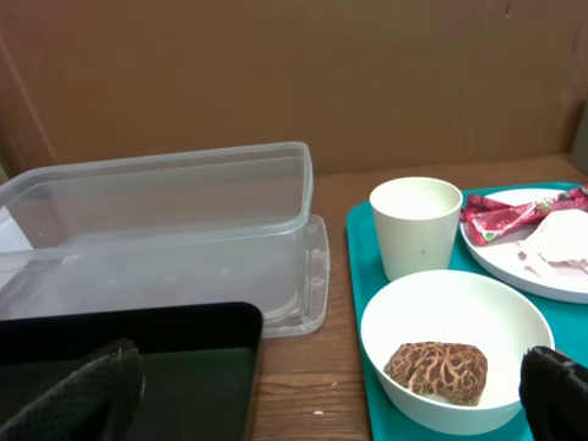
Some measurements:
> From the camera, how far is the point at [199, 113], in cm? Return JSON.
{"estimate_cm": 59.2}
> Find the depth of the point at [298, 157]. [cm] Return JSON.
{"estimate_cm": 42.8}
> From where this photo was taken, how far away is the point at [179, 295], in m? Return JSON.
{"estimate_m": 0.334}
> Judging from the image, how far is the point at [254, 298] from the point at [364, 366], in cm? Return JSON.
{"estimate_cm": 10.6}
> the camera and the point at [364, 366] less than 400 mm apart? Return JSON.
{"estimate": true}
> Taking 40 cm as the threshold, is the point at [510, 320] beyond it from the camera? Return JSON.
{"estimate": false}
